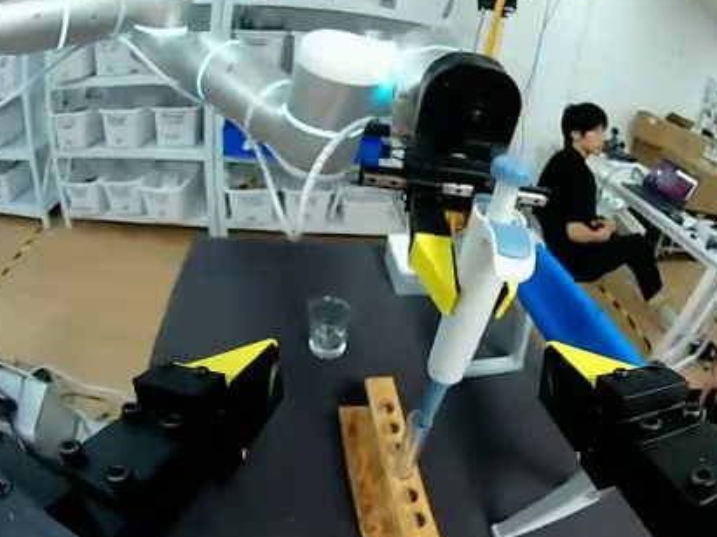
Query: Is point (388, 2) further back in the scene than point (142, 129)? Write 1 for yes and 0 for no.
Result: 0
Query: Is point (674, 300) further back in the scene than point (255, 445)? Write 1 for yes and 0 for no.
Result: 1
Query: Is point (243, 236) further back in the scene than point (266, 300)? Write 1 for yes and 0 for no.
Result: 1
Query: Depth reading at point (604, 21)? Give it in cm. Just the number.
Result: 189
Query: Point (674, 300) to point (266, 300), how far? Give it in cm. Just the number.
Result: 285
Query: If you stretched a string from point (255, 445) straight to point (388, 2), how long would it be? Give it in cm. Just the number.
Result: 193
